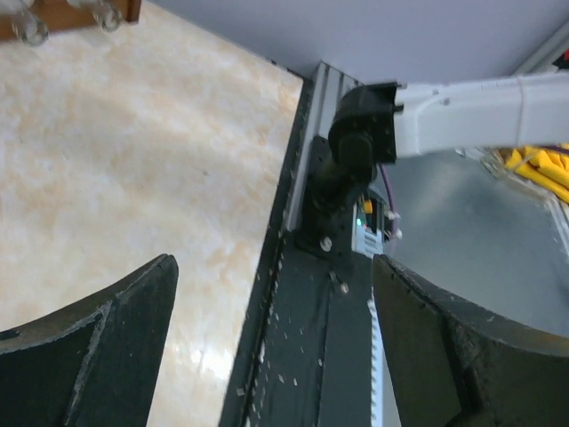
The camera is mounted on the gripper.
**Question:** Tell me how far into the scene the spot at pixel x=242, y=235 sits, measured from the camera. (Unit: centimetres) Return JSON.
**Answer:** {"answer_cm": 41.2}

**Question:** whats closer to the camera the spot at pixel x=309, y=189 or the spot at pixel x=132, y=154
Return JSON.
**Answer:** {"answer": "spot at pixel x=132, y=154"}

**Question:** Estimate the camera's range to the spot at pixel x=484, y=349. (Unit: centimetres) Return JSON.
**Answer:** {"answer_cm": 7.0}

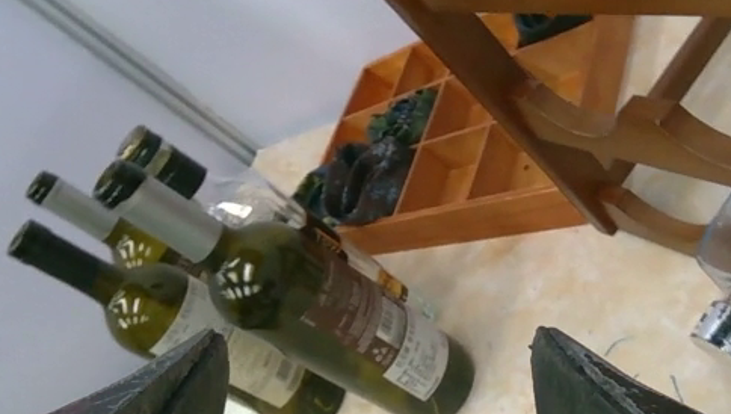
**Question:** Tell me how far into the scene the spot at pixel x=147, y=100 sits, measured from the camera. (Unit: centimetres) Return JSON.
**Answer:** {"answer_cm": 101.5}

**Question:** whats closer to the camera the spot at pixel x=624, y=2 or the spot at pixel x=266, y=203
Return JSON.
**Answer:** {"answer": "spot at pixel x=624, y=2"}

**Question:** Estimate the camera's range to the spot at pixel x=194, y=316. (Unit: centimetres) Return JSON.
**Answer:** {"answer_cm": 49.6}

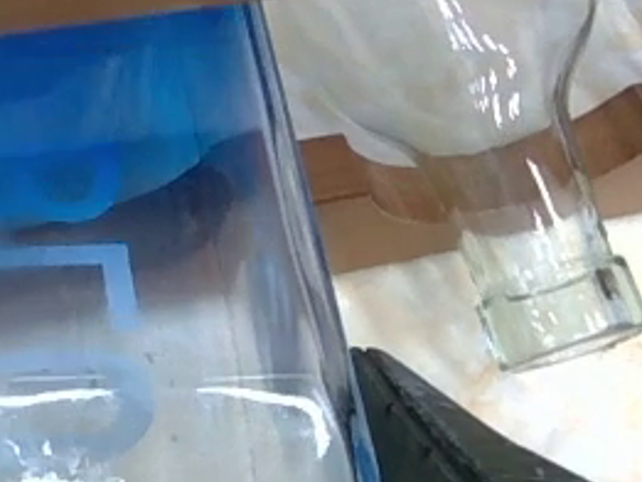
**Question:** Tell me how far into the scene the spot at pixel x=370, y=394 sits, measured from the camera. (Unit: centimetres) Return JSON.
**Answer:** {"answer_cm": 13.5}

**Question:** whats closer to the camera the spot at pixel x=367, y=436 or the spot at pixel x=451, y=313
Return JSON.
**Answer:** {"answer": "spot at pixel x=367, y=436"}

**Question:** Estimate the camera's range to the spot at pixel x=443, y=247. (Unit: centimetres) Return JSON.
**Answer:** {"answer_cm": 25.3}

